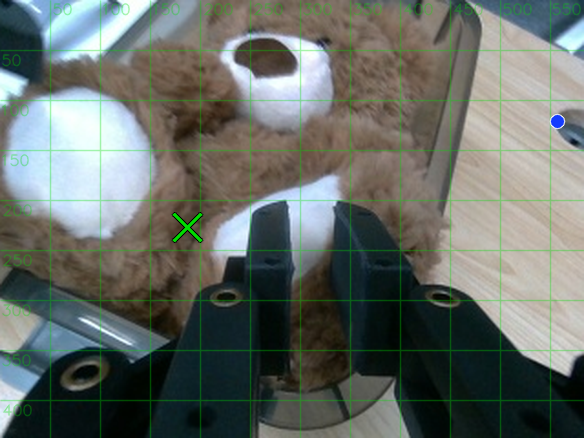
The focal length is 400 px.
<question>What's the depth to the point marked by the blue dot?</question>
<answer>Maybe 36.3 centimeters.</answer>
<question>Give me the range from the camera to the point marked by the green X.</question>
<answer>The point marked by the green X sits about 15.7 centimeters away.</answer>
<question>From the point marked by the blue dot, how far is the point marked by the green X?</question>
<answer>35.7 centimeters or so.</answer>
